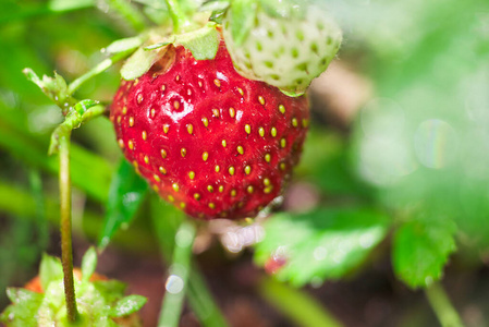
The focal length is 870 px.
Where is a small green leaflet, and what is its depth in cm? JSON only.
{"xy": [321, 242], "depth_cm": 19.5}
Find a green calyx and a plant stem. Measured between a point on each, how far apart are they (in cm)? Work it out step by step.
Green calyx: at (155, 50), depth ≈ 13.7 cm
Plant stem: at (68, 229), depth ≈ 12.7 cm
Difference across the image ≈ 3.0 cm
Depth difference = 13.7 - 12.7 = 1.0 cm
Distance = √(difference across the image² + depth difference²) = √(3.0² + 1.0²) = 3.2 cm
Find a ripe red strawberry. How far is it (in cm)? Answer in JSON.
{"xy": [208, 135], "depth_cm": 13.5}
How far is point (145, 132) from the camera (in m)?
0.137
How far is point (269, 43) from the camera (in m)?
0.120
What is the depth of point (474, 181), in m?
0.183
